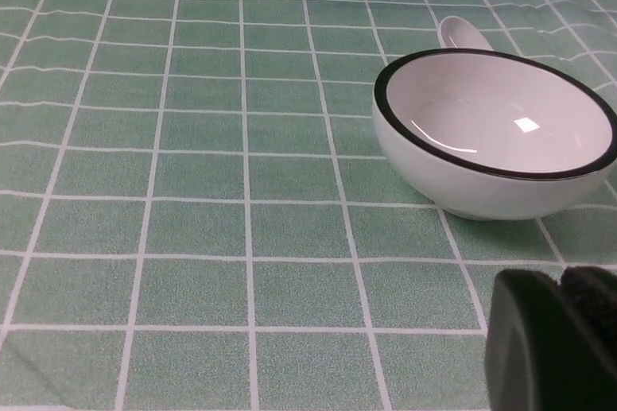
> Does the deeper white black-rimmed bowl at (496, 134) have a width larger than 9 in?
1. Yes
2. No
2. No
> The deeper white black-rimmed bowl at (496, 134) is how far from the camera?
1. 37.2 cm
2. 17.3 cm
1. 37.2 cm
